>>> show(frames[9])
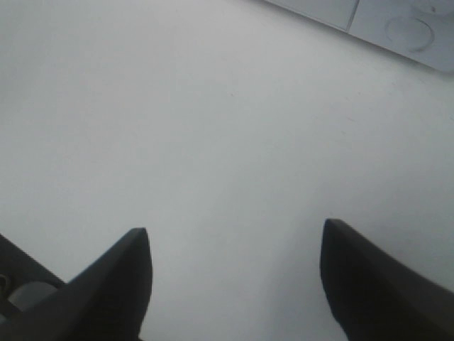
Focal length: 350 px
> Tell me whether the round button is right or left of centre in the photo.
right
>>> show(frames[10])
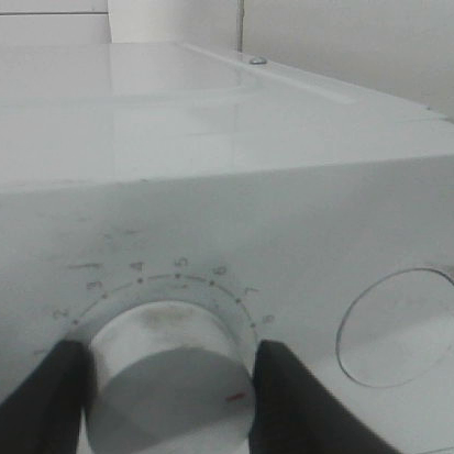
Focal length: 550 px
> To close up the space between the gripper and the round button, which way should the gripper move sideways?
right
